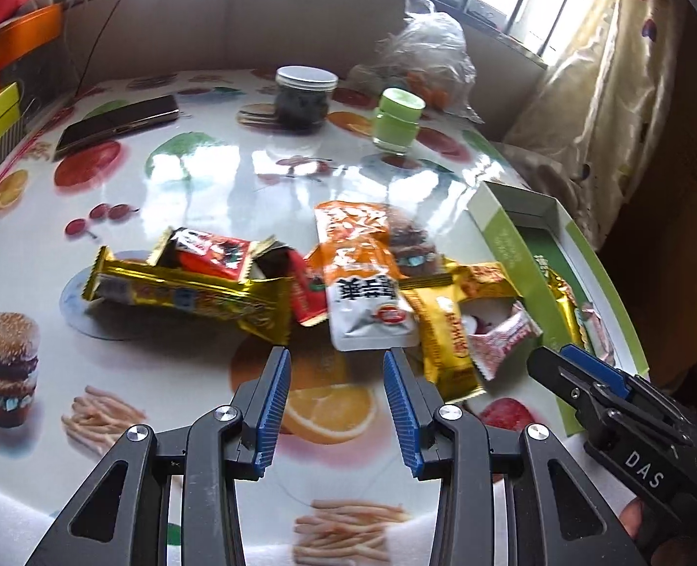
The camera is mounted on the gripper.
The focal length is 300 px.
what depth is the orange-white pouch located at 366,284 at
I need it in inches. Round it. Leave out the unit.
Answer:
7
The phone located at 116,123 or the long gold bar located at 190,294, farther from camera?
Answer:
phone
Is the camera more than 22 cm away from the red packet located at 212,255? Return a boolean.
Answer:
False
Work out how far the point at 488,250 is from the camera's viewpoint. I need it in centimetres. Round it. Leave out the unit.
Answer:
26
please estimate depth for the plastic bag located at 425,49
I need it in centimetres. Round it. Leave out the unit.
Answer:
36
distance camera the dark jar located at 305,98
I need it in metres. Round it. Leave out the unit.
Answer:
0.29
